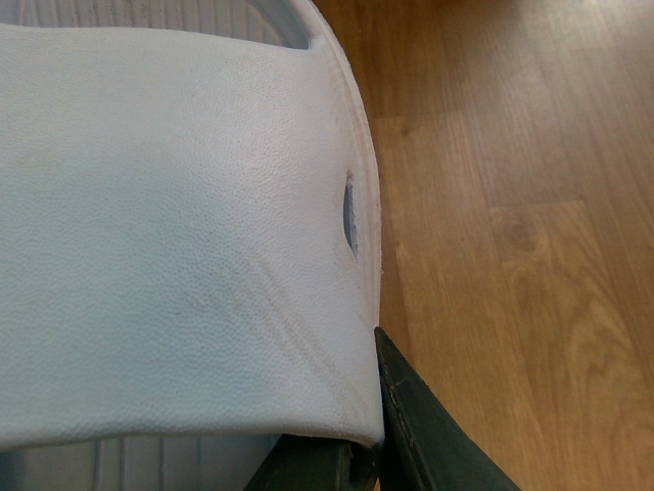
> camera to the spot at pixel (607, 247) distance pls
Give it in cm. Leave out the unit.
40.7
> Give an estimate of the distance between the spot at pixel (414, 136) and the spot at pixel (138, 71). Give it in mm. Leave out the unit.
409
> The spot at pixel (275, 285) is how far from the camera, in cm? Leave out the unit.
6.3
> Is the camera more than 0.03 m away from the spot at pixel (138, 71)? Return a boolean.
True
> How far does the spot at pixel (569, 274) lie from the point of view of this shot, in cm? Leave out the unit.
39.7
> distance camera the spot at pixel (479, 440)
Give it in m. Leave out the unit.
0.348
